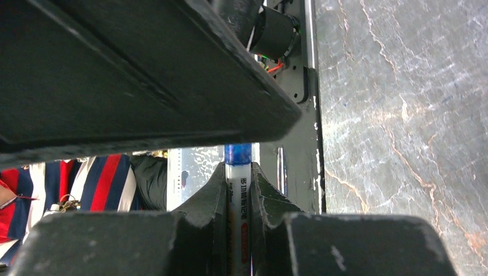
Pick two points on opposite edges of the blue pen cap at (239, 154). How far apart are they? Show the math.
Real size ≈ 1.2 cm
Endpoints: (224, 154), (251, 154)
Apparent size = 251 - 224 = 27 px
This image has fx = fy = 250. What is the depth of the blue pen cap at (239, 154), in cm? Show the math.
Distance = focal length · real size / apparent size = 250 · 1.2 / 27 = 11.1 cm
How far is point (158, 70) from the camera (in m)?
0.062
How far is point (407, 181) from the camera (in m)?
0.228
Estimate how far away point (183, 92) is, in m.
0.066
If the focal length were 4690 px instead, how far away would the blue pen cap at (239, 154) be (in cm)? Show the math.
Distance = focal length · real size / apparent size = 4690 · 1.2 / 27 = 208.4 cm
